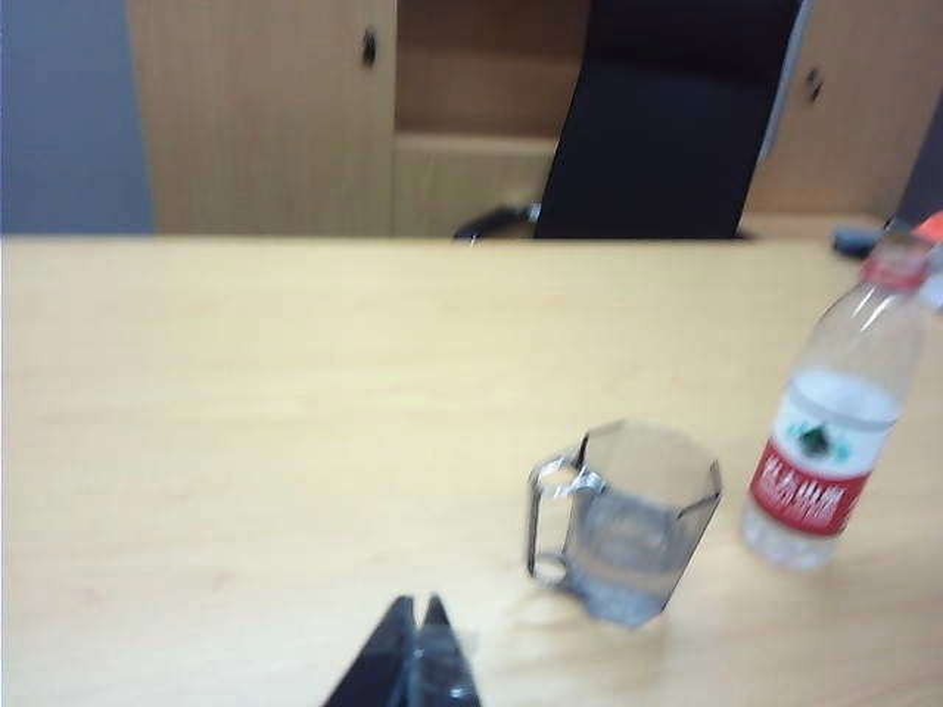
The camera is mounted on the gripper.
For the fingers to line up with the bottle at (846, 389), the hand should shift 8.7 inches to the right.
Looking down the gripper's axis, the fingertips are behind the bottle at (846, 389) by 10.9 inches.
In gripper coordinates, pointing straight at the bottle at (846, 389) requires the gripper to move down.
